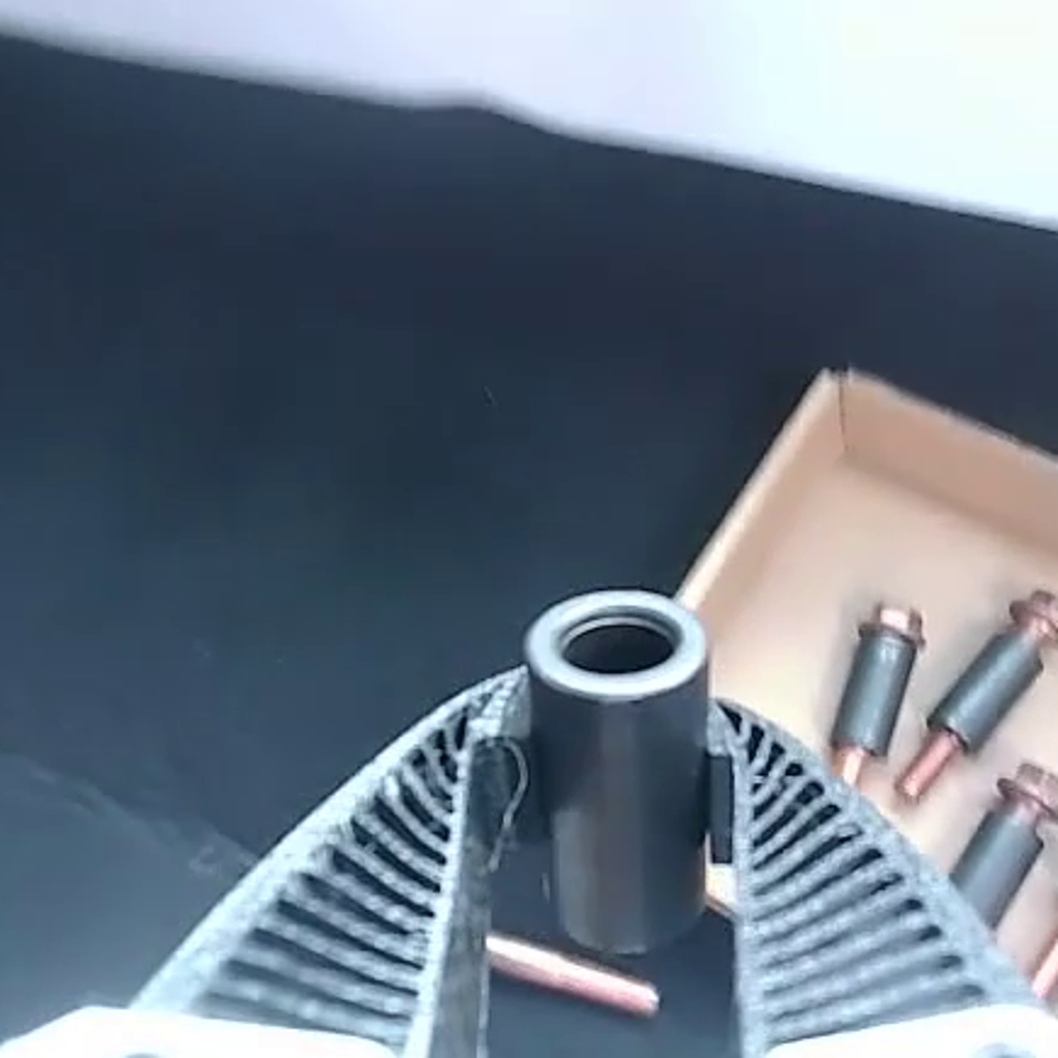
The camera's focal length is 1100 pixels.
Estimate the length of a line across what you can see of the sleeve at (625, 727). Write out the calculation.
Physical size ≈ 4.4 cm
Edge pixels: (625, 592), (625, 957)
Size in the image = 957 − 592 = 365 px
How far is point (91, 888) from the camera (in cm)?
34.4
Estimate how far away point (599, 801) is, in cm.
11.9
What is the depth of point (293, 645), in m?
0.365
